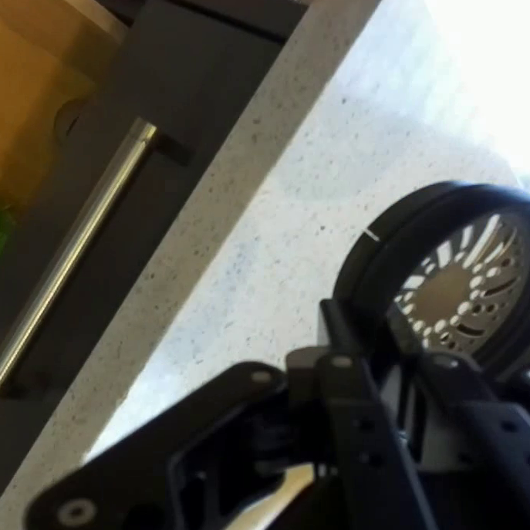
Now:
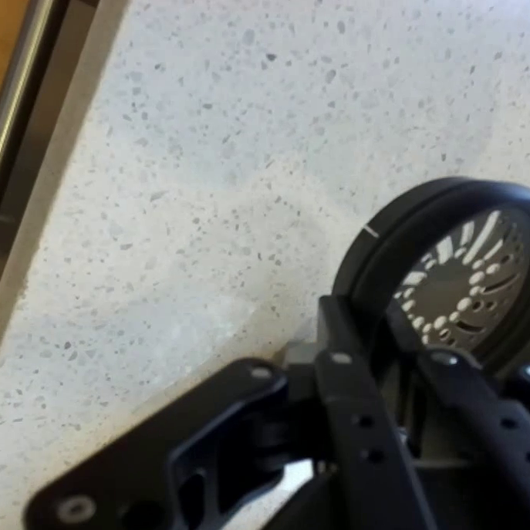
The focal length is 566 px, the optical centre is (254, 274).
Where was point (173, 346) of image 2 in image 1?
hidden
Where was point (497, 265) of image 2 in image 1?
moved
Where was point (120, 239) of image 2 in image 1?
[199, 352]
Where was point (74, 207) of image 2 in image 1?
[177, 331]
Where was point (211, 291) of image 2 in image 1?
hidden
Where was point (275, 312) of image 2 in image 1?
hidden
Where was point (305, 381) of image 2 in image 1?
on the gripper
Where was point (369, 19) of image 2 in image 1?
[382, 193]
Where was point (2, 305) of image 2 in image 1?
[92, 405]
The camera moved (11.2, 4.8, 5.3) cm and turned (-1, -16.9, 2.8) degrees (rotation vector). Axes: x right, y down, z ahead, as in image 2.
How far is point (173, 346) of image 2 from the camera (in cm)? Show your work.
In image 1: hidden, so can't triangulate
Depth ≈ 26.6 cm
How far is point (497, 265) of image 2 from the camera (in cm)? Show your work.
In image 1: it moved, so can't triangulate
Depth ≈ 19.3 cm
